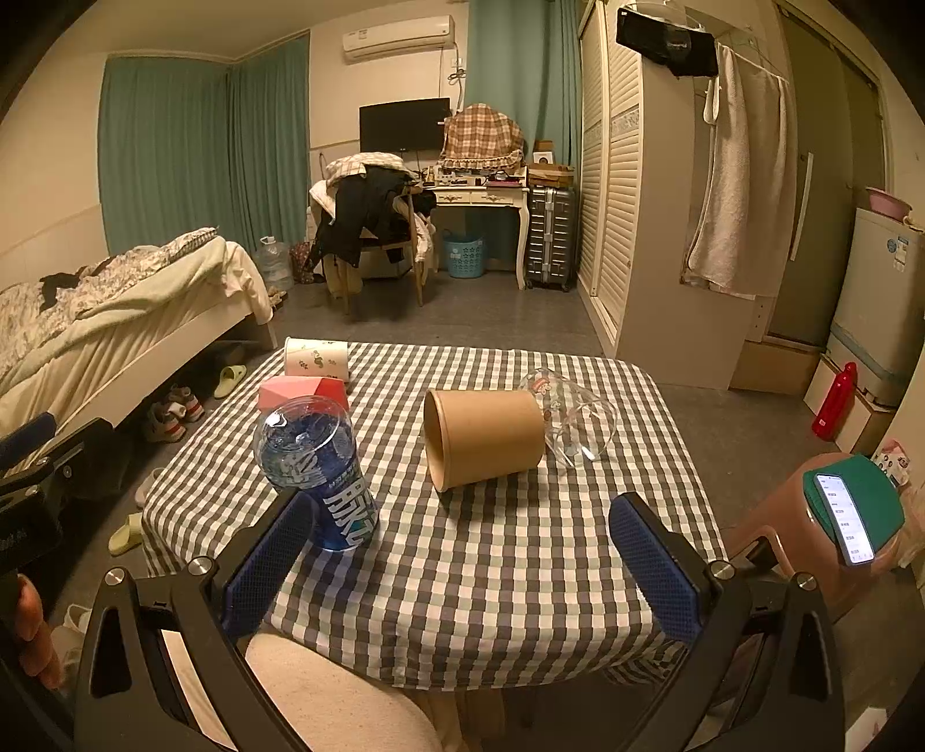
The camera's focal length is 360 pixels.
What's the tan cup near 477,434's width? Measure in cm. Around 7 centimeters
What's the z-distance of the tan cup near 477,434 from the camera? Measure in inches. Around 11 inches
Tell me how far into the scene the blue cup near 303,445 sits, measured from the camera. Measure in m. Around 0.21 meters
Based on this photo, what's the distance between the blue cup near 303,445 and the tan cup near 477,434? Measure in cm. Around 13 centimeters
